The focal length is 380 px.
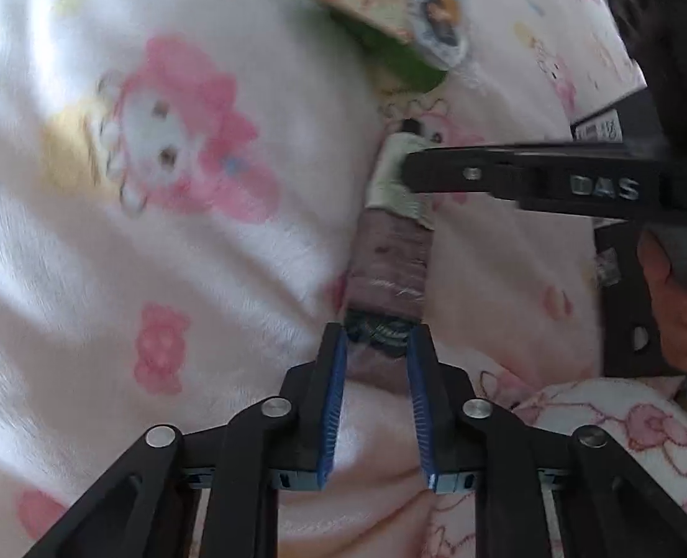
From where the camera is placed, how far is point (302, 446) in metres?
0.08

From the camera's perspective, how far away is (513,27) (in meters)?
0.27

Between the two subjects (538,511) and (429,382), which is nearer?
(538,511)

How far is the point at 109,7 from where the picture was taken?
117mm

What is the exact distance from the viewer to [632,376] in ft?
0.74

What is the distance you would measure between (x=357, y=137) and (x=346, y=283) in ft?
0.24

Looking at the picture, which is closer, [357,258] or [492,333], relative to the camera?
[357,258]

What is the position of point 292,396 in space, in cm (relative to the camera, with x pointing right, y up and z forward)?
(-1.3, -2.9, 9.0)

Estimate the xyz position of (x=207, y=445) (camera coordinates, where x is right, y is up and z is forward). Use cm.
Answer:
(-2.9, -3.6, 7.3)

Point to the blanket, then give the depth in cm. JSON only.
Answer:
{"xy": [126, 268], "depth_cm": 12.2}

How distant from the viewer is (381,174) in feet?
0.56

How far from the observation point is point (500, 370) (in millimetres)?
191

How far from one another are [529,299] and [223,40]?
8.69 inches

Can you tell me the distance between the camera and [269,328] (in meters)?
0.14

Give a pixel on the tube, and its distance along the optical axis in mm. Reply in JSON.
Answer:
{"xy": [390, 261], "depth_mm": 159}

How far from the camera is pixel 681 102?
0.07 metres

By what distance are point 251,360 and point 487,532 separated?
107mm

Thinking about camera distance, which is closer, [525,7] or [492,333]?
[492,333]

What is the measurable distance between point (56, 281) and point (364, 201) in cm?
13.6
